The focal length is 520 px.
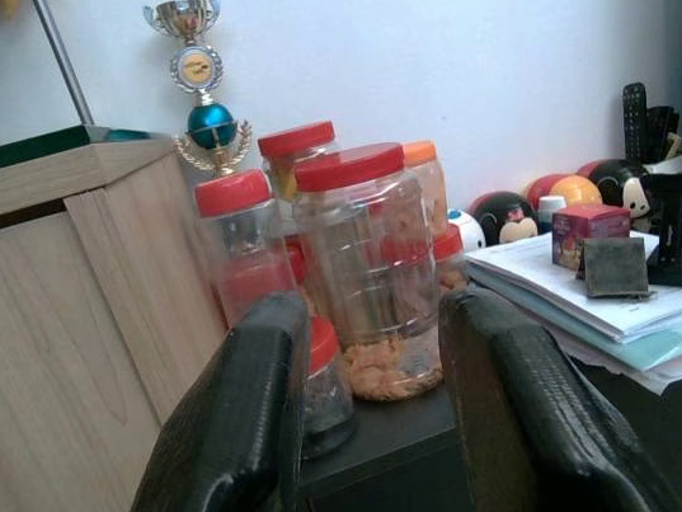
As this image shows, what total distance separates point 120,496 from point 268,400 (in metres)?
0.22

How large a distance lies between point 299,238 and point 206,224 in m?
0.12

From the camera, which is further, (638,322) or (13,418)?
(638,322)

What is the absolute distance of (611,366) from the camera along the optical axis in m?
0.51

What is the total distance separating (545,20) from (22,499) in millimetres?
938

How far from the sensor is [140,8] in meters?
0.71

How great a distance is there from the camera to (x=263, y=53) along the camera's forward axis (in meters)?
0.77

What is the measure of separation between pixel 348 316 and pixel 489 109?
507 millimetres

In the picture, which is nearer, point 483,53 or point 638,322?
point 638,322

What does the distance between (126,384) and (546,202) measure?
75.8 cm

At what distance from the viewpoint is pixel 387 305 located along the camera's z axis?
1.809 feet

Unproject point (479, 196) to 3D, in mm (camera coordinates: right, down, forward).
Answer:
(243, -104, 908)

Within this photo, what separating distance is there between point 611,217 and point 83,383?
58.1 centimetres

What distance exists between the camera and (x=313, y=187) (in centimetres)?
51.3

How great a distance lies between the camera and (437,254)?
661mm

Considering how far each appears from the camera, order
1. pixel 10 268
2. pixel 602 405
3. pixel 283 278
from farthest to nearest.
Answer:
pixel 283 278
pixel 10 268
pixel 602 405

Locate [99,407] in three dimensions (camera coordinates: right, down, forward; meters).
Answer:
(-0.106, 0.066, 0.224)

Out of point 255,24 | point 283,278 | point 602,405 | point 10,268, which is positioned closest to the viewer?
point 602,405

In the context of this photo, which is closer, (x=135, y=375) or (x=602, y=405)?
(x=602, y=405)

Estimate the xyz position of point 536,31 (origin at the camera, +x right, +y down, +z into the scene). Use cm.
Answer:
(32.4, -37.2, 86.2)

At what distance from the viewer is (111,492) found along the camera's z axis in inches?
9.29

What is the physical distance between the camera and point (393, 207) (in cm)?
52.0

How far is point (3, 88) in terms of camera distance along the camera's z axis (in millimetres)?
687
